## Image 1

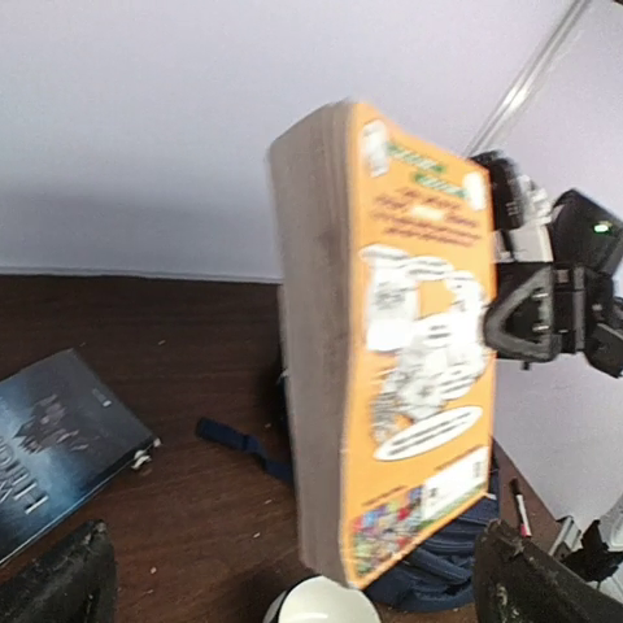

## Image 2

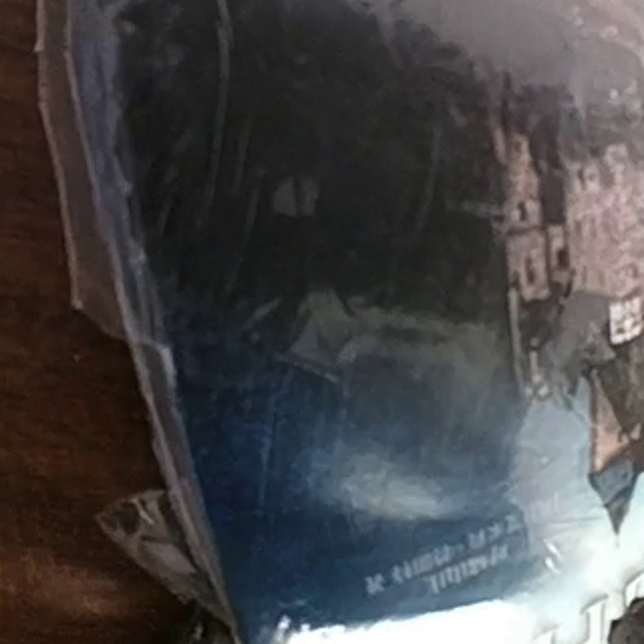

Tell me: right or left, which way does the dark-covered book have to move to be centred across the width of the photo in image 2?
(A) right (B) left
(B) left
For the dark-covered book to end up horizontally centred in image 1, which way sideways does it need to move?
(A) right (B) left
(A) right
